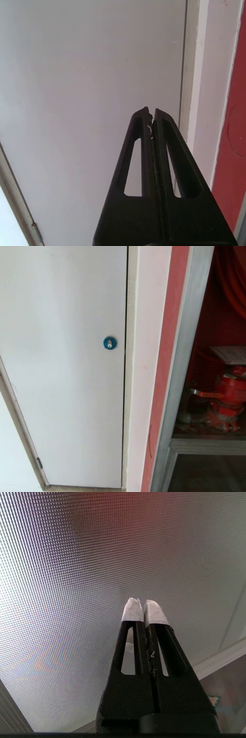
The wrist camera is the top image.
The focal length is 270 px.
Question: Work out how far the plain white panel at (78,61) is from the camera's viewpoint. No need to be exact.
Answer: 62 centimetres

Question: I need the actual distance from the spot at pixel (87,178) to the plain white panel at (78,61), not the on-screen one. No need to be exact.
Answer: 37 centimetres

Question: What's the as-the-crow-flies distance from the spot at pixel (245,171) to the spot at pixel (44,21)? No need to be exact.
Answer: 61 centimetres

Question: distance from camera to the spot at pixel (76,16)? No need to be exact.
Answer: 57 centimetres

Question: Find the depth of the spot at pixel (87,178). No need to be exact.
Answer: 82 centimetres

